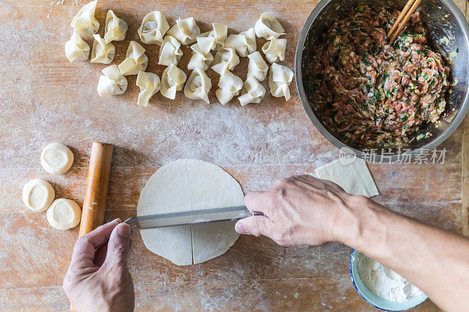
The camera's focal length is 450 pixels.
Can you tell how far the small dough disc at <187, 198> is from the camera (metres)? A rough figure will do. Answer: 0.72 m
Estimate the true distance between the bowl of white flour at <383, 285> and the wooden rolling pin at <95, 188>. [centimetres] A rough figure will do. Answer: 47 cm
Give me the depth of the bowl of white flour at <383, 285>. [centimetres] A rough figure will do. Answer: 70 cm
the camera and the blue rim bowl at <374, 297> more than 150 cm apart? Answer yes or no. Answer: no
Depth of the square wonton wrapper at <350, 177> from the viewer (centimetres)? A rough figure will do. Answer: 72 cm
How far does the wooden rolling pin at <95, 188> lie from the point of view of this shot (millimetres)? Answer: 685 mm
